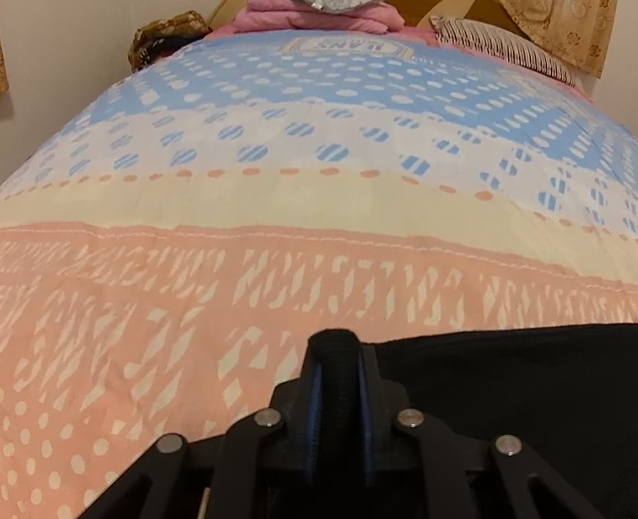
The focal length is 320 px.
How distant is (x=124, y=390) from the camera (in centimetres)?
13.3

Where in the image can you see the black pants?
[557,388]

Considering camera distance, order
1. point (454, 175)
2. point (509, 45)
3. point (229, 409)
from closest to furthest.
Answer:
point (229, 409) → point (454, 175) → point (509, 45)

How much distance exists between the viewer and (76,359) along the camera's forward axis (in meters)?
0.140

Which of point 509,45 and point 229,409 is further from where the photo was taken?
point 509,45

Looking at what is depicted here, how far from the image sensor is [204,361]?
14.8 cm

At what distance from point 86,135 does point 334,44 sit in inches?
24.44

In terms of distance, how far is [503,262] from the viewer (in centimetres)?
19.6

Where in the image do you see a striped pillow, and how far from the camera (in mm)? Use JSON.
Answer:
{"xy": [499, 42], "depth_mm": 917}

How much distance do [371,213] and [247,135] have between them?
0.166 m

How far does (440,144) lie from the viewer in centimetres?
29.6

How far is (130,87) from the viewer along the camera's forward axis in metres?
0.491

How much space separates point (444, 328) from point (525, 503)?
0.423 ft

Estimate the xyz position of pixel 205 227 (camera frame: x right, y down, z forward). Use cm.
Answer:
(-7.9, -2.3, 21.4)

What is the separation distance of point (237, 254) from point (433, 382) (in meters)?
0.136

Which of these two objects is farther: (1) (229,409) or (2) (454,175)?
(2) (454,175)

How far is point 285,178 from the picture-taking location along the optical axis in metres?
0.247

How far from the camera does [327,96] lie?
380 millimetres

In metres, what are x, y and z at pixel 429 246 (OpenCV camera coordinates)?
(0.072, -0.009, 0.201)

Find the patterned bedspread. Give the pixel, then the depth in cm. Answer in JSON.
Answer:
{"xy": [295, 210], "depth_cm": 22.2}
